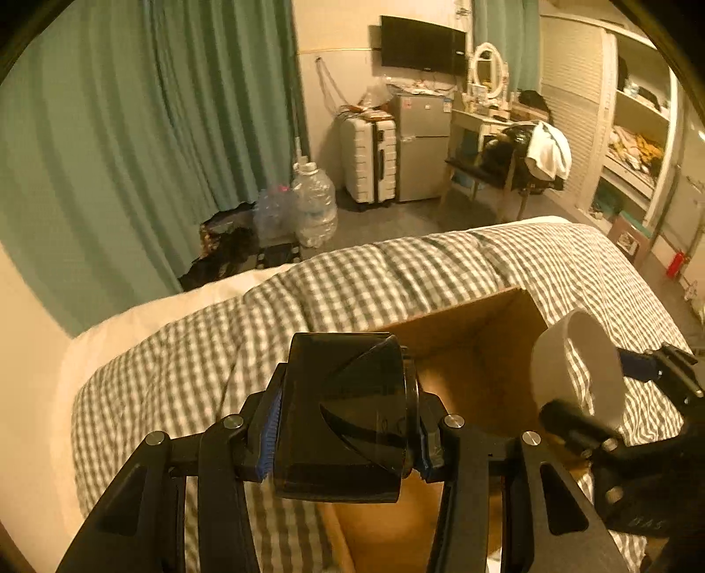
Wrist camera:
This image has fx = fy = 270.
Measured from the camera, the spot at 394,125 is 1.42 meters away.
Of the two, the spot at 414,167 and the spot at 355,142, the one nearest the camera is the spot at 355,142.
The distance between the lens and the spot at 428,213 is 1.78 meters.
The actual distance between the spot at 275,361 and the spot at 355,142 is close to 1.53 meters.
